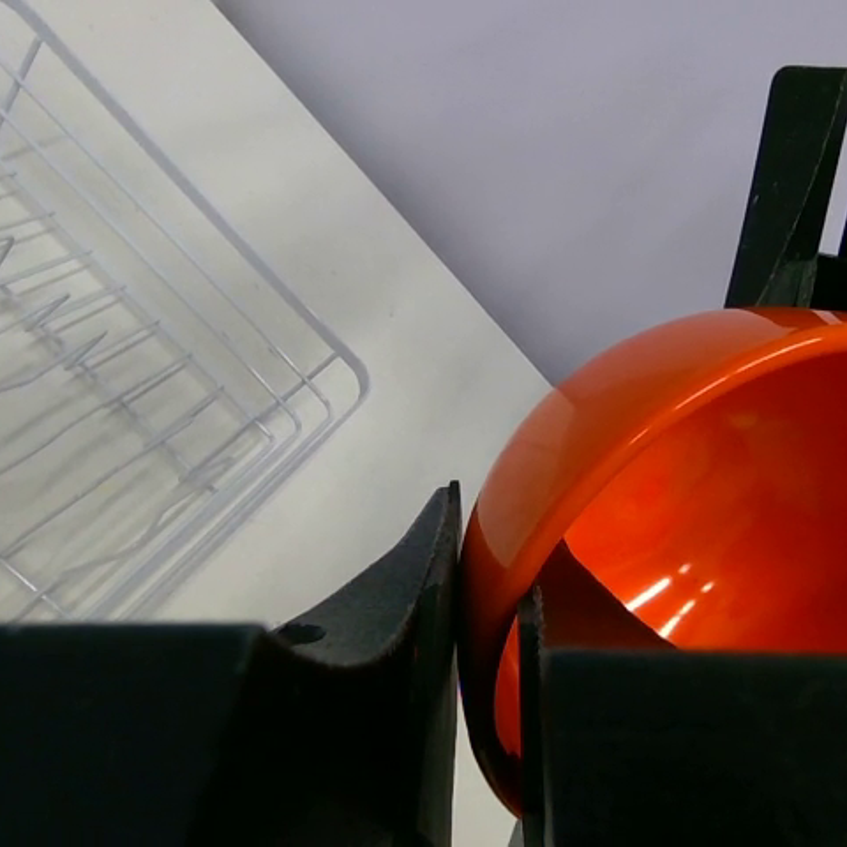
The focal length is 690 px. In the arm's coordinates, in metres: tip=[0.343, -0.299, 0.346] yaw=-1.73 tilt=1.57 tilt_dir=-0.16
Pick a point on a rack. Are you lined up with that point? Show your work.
Rack: at (149, 387)
Going straight down, the gripper lands at: (497, 510)
Offset right in the picture ~ -0.045 m
Offset up in the picture ~ 0.228 m
Picture right, in the arm's axes = (cos(yaw), sin(yaw)) = (cos(-1.73), sin(-1.73)) = (-0.159, -0.987)
Picture up, in the arm's axes = (-sin(yaw), cos(yaw)) = (0.987, -0.159)
Move = offset right * picture right + offset up * picture up = -0.045 * (-0.159, -0.987) + 0.228 * (0.987, -0.159) = (0.232, 0.008) m
Target = tip + move = (0.343, -0.299) + (0.232, 0.008) = (0.575, -0.291) m
Length of the move = sqrt(0.232**2 + 0.008**2) = 0.232 m
Lined up (within 0.02 m)? 0.232 >= 0.02, so no
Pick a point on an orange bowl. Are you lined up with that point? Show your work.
Orange bowl: at (787, 480)
Going straight down, the gripper lands at: (497, 510)
Offset right in the picture ~ 0.057 m
Offset up in the picture ~ 0.015 m
Picture right, in the arm's axes = (cos(yaw), sin(yaw)) = (cos(-1.73), sin(-1.73)) = (-0.159, -0.987)
Picture up, in the arm's axes = (-sin(yaw), cos(yaw)) = (0.987, -0.159)
Move = offset right * picture right + offset up * picture up = 0.057 * (-0.159, -0.987) + 0.015 * (0.987, -0.159) = (0.006, -0.059) m
Target = tip + move = (0.343, -0.299) + (0.006, -0.059) = (0.349, -0.358) m
Length of the move = sqrt(0.006**2 + (-0.059)**2) = 0.059 m
Lined up (within 0.02 m)? 0.059 >= 0.02, so no
